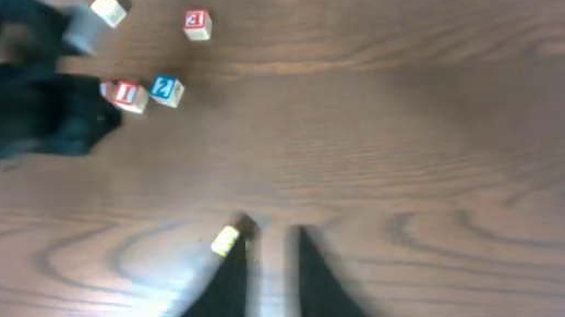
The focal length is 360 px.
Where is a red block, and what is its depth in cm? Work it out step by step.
Location: (195, 25)
Edges: (197, 9), (197, 40)
Span in the image = 40 - 9 = 31 px
Actual span: about 4.1 cm
Depth = focal length * actual span / span in the image = 360 * 4.1 / 31 = 47.6 cm
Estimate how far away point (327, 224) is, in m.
0.407
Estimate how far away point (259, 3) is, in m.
0.501
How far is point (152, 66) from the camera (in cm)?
49.1
